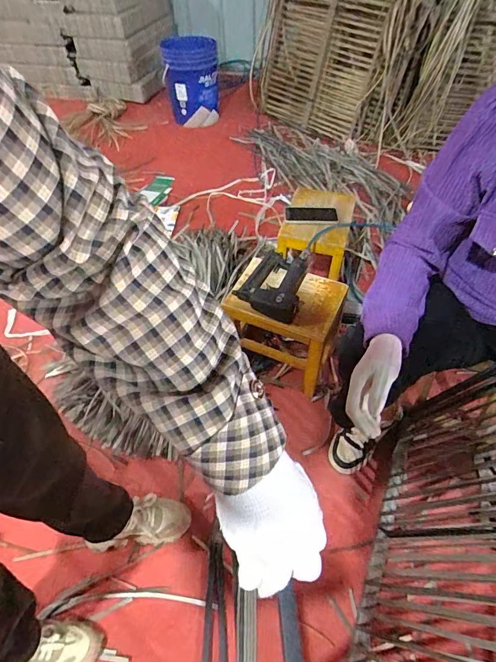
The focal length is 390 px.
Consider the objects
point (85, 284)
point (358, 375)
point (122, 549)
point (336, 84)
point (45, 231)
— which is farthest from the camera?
point (336, 84)

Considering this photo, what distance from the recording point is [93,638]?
0.766m

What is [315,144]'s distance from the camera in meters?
1.926

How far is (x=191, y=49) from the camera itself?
1.938 metres

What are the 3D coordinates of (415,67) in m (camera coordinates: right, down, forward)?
(0.793, -1.247, 1.838)

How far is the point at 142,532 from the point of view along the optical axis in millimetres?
835

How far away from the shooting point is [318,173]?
1755mm

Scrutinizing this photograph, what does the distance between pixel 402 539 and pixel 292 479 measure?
69.4 cm

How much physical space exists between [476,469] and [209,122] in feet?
6.948

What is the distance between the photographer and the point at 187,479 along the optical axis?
0.974 meters

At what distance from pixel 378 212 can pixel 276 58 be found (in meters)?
1.139

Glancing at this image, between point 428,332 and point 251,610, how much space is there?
649 mm

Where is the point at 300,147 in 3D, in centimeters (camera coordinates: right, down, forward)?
(26.5, -92.0, 195.0)

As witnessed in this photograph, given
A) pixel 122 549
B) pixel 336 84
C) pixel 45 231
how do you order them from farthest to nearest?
pixel 336 84, pixel 122 549, pixel 45 231

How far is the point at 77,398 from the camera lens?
105.4cm

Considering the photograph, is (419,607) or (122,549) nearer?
(419,607)

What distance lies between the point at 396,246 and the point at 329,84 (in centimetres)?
171.0

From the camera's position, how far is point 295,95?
2129 mm

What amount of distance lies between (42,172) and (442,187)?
0.603m

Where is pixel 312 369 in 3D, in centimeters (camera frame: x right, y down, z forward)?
(19.1, 11.6, 115.4)

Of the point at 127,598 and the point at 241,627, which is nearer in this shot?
the point at 241,627

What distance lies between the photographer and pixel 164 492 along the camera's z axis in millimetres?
966
